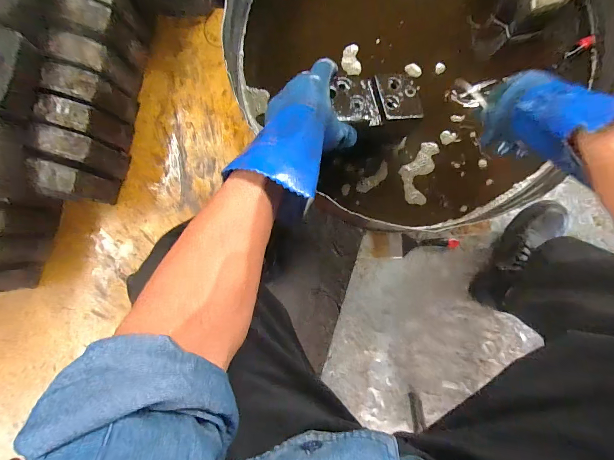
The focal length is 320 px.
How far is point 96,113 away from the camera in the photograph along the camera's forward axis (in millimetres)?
753

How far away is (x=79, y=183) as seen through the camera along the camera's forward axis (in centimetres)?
76.1

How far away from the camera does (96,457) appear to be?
0.554ft

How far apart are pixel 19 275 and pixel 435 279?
1.099 meters

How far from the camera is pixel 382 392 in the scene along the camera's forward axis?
2.641ft

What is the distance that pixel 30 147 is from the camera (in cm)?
74.4

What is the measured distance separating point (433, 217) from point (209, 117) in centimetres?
64.7

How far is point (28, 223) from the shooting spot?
851 mm

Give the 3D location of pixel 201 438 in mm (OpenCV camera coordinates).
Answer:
(-66, 131, 201)

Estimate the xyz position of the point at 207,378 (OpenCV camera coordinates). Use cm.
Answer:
(-6.8, 10.3, 22.2)

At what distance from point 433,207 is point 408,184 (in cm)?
14.6

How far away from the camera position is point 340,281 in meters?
0.825

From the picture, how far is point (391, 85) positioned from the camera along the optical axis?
1.467ft

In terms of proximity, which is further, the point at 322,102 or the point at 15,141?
the point at 15,141

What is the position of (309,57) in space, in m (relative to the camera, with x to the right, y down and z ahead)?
(0.006, -0.373, 0.691)

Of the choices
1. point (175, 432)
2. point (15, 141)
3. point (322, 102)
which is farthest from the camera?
point (15, 141)

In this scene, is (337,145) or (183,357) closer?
(183,357)

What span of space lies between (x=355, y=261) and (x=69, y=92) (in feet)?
2.531

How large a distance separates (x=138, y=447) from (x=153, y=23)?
1043 mm

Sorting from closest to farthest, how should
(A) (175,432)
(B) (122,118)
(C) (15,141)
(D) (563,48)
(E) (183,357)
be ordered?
(A) (175,432)
(E) (183,357)
(D) (563,48)
(C) (15,141)
(B) (122,118)

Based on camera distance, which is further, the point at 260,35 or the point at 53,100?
the point at 53,100

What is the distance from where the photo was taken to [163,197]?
2.935 feet

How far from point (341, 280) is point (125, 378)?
66.2cm
